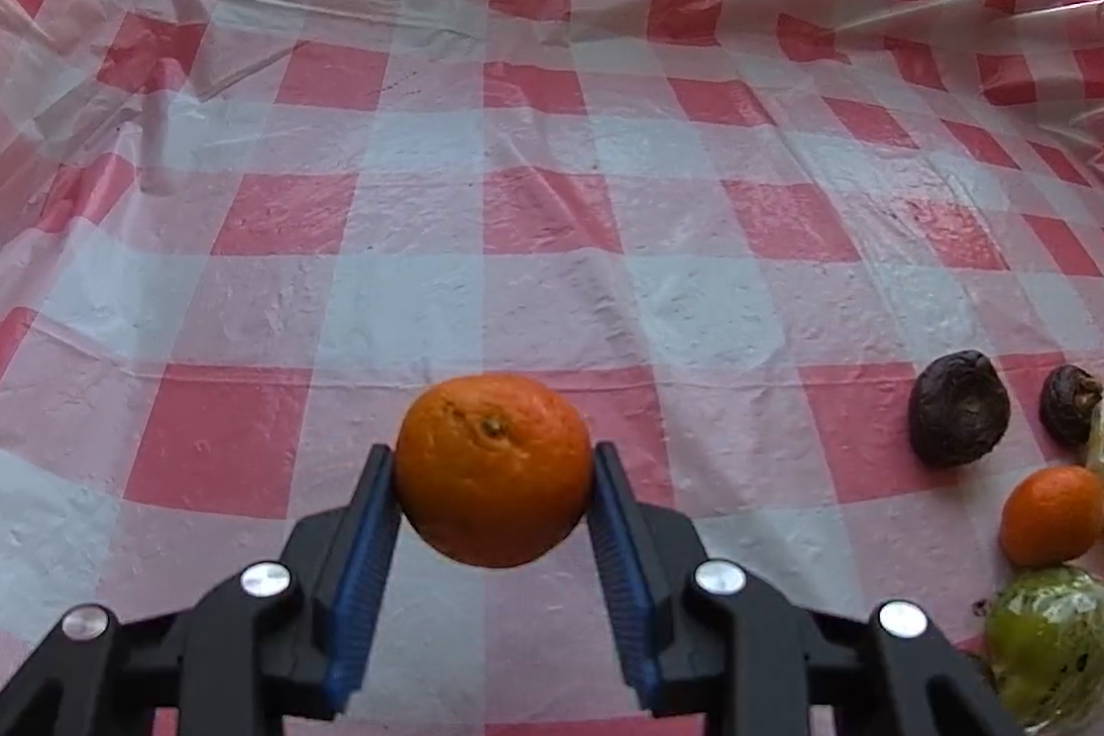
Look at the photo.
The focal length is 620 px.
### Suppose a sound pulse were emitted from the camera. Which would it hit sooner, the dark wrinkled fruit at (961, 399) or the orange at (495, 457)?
The orange.

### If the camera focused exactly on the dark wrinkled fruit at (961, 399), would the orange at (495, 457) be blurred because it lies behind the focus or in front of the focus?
In front of the focus.

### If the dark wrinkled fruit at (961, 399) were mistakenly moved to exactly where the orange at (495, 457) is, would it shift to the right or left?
Left.

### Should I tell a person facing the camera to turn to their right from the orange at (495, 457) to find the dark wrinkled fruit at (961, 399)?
No.

